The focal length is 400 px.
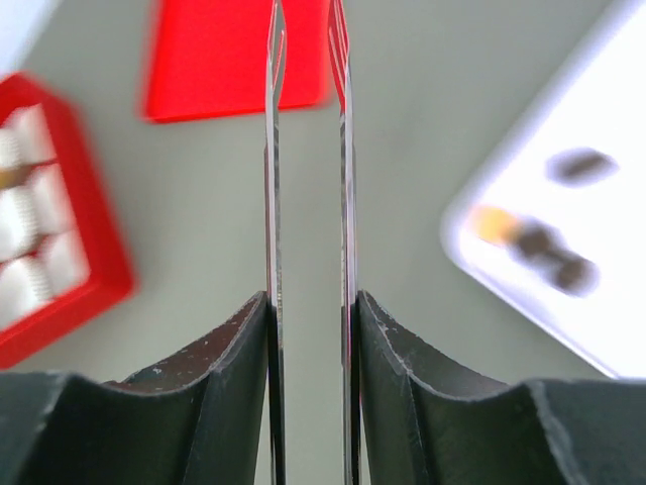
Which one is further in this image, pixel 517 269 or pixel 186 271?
pixel 186 271

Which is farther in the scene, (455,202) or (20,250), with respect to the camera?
(20,250)

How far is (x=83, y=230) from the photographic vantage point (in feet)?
1.144

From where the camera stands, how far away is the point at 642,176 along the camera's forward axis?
295 millimetres

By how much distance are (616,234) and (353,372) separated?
27.1 centimetres

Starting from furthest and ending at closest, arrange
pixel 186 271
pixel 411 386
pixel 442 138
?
pixel 186 271 → pixel 442 138 → pixel 411 386

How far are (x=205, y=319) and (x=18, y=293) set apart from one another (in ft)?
0.686

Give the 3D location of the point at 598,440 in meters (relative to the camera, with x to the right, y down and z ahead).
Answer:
(0.022, 0.015, 0.031)

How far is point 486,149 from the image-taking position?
32.9 cm

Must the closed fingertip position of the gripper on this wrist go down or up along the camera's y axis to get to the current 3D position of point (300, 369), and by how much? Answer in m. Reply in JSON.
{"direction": "down", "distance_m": 0.081}

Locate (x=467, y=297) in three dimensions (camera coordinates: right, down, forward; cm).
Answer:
(11.3, 4.0, 30.7)

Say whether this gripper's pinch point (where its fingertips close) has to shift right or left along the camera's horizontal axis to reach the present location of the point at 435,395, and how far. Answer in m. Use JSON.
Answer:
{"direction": "right", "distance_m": 0.020}

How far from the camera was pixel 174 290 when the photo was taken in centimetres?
36.5

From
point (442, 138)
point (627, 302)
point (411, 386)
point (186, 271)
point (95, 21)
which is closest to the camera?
point (411, 386)

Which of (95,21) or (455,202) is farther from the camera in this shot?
(95,21)

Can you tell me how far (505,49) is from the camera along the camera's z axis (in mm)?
344

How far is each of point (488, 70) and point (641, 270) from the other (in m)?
0.201

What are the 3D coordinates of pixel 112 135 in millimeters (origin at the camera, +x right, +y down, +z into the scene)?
(-226, -118, 422)

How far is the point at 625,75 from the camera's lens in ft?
1.030

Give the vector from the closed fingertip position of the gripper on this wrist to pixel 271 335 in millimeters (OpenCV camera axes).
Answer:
(-13, 9, -19)

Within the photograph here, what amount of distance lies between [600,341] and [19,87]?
577mm

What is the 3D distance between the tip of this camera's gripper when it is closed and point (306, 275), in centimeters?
19.1

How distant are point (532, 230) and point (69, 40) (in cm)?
54.8

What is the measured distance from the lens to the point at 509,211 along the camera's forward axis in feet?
1.020

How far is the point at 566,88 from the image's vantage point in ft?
1.056

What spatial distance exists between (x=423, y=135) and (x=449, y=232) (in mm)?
91

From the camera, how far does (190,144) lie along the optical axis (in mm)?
396
